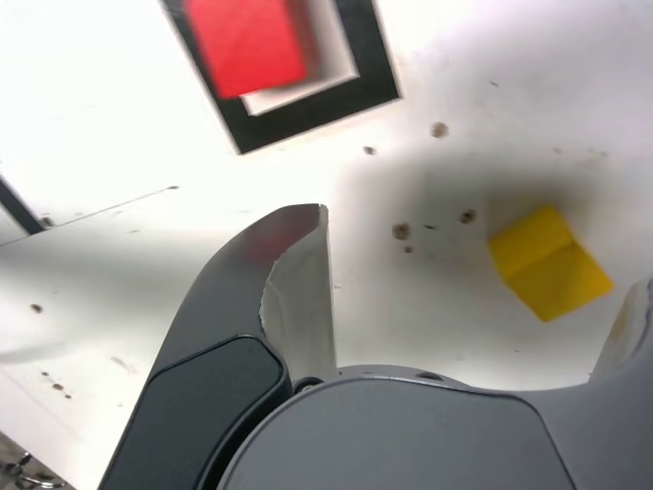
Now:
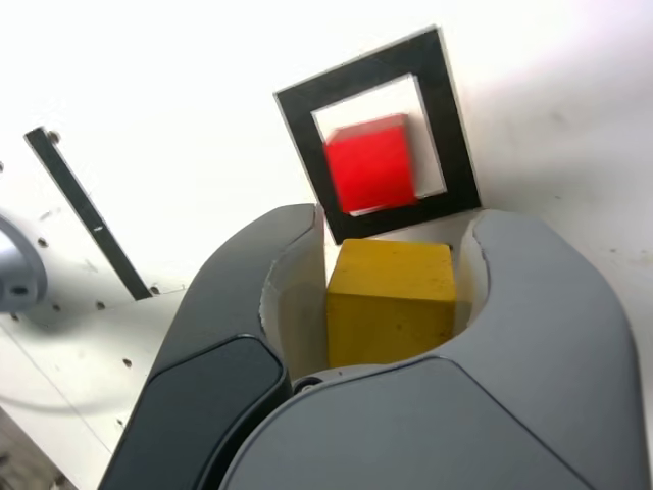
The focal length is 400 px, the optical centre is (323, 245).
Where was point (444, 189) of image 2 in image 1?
[355, 74]
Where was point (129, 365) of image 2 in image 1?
[39, 311]
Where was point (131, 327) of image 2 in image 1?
[31, 267]
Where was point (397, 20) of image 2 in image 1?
out of view
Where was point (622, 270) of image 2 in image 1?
[566, 172]
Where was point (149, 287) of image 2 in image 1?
[39, 218]
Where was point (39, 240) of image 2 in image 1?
out of view
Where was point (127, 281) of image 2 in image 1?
[14, 214]
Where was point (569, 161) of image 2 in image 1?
[502, 31]
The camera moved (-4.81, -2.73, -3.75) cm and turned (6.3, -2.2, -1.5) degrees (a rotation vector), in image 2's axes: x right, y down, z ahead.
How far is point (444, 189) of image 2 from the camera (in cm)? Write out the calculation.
Same point in image 1: (355, 74)
Lens distortion: small
Without the rotation = (355, 74) rotated by (-6.3, 2.2, 1.5) degrees = (373, 124)
Disparity in x = 373 - 444 = -71 px
Pixels from centre = 373 - 323 = 50 px
Depth = (focal length * move right - pixels from centre * move ahead) / disparity = (400 * (-4.81) - 50 * (-3.75)) / (-71) = (-1924 - (-187.5)) / (-71) = -1736.5 / (-71) = 24.5 cm
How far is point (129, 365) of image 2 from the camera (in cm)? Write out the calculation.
Same point in image 1: (39, 311)
Lens distortion: small
Without the rotation = (39, 311) rotated by (-6.3, 2.2, 1.5) degrees = (53, 347)
Disparity in x = 53 - 129 = -76 px
Pixels from centre = 53 - 323 = -270 px
Depth = (focal length * move right - pixels from centre * move ahead) / disparity = (400 * (-4.81) - (-270) * (-3.75)) / (-76) = (-1924 - 1012.5) / (-76) = -2936.5 / (-76) = 38.6 cm
